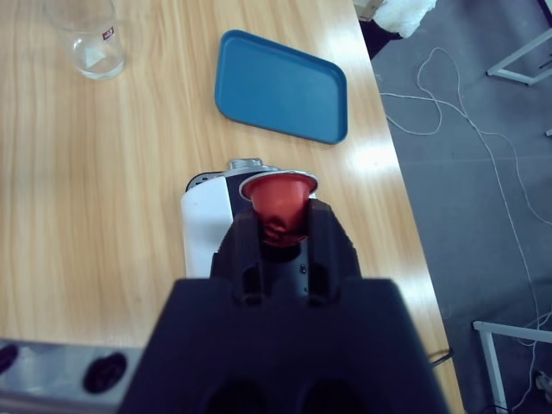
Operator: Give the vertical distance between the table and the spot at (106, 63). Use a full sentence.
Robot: The spot at (106, 63) is 2.2 cm above the table.
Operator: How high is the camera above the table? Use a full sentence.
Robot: The camera is 36.3 cm above the table.
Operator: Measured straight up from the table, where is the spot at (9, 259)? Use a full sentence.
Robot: Measured up from the table, the spot at (9, 259) is at 0.0 cm.
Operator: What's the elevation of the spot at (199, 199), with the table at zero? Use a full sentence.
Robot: Relative to the table, the height of the spot at (199, 199) is 19.9 cm.
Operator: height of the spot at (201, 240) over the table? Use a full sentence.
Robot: Measured up from the table, the spot at (201, 240) is at 19.5 cm.
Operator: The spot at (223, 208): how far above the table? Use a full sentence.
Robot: The spot at (223, 208) is 21.0 cm above the table.
